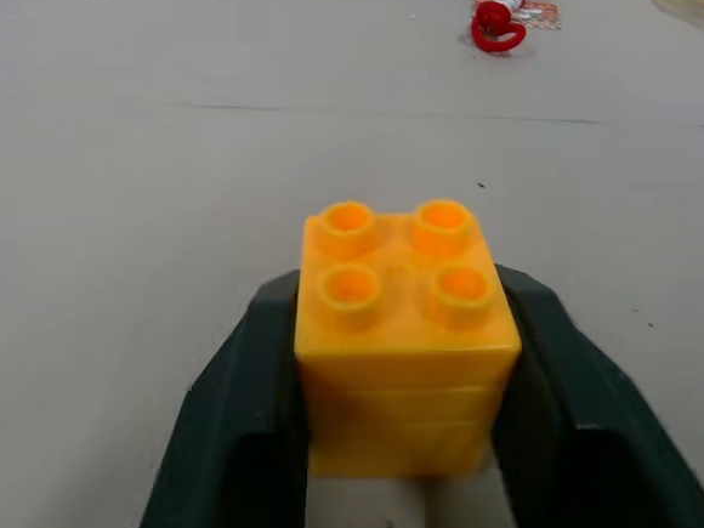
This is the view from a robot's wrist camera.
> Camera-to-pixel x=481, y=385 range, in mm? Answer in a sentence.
Along the camera's viewing axis, pixel x=481, y=385 is 71 millimeters out.
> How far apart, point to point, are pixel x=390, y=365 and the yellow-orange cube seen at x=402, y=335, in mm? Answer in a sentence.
The real-world distance between pixel x=390, y=365 and the yellow-orange cube seen at x=402, y=335 is approximately 5 millimeters.
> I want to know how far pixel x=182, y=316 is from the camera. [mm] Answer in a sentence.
In this image, the depth of pixel x=182, y=316 is roughly 105 millimeters.
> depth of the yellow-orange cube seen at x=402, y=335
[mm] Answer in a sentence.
Measured from the camera, the yellow-orange cube seen at x=402, y=335 is 68 millimeters away.
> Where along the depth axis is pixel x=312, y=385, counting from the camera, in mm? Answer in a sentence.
In camera coordinates, pixel x=312, y=385 has a depth of 70 millimeters.
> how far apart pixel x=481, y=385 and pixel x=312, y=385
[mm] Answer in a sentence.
The actual distance between pixel x=481, y=385 and pixel x=312, y=385 is close to 25 millimeters.
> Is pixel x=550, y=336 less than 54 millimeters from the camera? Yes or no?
no
